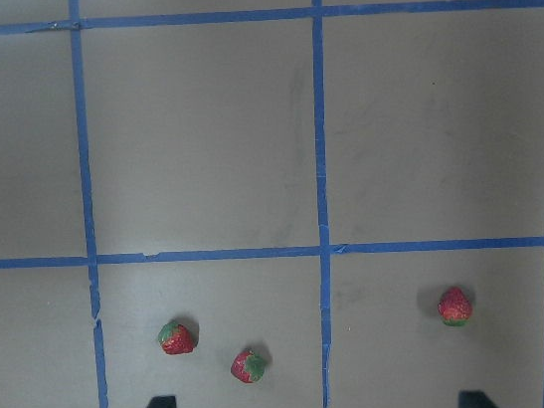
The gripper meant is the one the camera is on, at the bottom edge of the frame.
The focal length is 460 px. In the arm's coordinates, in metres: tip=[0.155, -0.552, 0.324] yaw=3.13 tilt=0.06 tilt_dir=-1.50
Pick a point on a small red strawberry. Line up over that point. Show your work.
Small red strawberry: at (455, 310)
Going straight down, the gripper lands at: (296, 280)
Error right in the image ≈ 0.156 m
Error up in the image ≈ -0.032 m
Image right, in the arm's axes = (cos(yaw), sin(yaw)) = (cos(3.13), sin(3.13)) = (-1.000, 0.012)
Image up, in the arm's axes = (-sin(yaw), cos(yaw)) = (-0.012, -1.000)
Move = error right × image right + error up × image up = 0.156 × (-1.000, 0.012) + (-0.032) × (-0.012, -1.000) = (-0.156, 0.034) m
Target = tip + move = (0.155, -0.552) + (-0.156, 0.034) = (-0.001, -0.518) m
Length of the move = √((-0.156)² + 0.034²) = 0.160 m
Lined up before the move (within 0.02 m)? 0.160 ≥ 0.02, so no
